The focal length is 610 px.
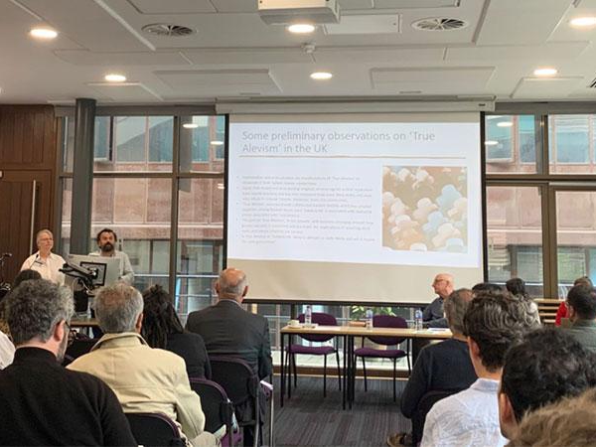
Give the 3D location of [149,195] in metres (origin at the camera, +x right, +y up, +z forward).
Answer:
(-1.95, 0.37, 7.91)

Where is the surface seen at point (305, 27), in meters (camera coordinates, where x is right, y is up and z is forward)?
(0.06, 1.62, 5.02)

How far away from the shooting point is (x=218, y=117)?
25.5 feet

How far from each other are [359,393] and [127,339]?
15.2 ft

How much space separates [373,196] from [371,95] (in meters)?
1.20

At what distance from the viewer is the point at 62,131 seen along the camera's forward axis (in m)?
7.86

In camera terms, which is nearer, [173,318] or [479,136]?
[173,318]

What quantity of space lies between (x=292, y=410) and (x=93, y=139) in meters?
4.19

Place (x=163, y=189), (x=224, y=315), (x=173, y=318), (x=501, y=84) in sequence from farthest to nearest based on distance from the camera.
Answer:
(x=163, y=189), (x=501, y=84), (x=224, y=315), (x=173, y=318)

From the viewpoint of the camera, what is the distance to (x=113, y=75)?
256 inches

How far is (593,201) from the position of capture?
751 cm

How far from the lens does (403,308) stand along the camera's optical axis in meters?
7.37

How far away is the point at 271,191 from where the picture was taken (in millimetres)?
7334

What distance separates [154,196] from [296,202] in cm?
195

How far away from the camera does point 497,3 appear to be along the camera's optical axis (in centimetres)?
449

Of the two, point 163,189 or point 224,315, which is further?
point 163,189

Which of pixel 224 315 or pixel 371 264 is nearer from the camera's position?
pixel 224 315

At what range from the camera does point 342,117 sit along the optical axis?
7.38 metres

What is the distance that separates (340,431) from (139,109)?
4867 mm

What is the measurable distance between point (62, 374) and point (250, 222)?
5.65 meters

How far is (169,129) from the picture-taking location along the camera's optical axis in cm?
789

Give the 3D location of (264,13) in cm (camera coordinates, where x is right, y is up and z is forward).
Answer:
(-21, 134, 385)

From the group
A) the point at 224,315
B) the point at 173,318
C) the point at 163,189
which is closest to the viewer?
the point at 173,318
